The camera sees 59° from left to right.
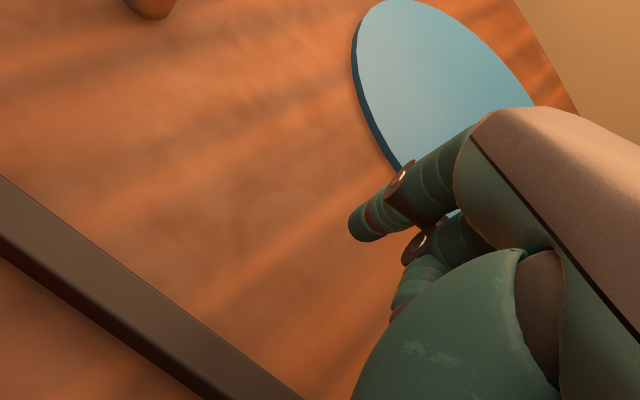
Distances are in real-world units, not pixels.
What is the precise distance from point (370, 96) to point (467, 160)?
231mm

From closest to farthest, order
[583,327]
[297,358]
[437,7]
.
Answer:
1. [583,327]
2. [297,358]
3. [437,7]

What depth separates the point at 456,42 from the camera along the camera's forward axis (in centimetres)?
43.7

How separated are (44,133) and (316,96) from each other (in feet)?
0.500

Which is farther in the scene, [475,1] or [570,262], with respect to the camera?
[475,1]

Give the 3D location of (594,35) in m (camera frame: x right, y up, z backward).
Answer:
(0.666, 0.399, -1.367)

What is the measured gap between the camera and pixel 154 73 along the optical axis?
262 mm

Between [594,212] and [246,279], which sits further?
[246,279]

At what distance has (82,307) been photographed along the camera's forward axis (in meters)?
0.191

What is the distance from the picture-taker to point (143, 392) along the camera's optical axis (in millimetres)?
196

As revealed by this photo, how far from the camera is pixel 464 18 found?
1.600 ft

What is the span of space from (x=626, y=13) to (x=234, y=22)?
1300mm

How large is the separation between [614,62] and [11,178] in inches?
57.72

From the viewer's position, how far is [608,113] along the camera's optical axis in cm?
142.7

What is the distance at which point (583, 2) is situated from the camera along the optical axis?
1.349 m

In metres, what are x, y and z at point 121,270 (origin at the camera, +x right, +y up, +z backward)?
(-0.069, -0.025, -0.196)

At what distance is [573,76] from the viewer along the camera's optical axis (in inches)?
56.47

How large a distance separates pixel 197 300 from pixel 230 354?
0.095ft

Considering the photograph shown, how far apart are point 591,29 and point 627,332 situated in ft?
4.945

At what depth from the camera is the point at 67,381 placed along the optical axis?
184 mm

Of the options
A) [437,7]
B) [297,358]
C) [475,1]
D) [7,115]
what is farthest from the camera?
[475,1]

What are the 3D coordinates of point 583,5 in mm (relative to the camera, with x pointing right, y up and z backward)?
(632, 466, -1352)

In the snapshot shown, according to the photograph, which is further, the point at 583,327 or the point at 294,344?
the point at 294,344
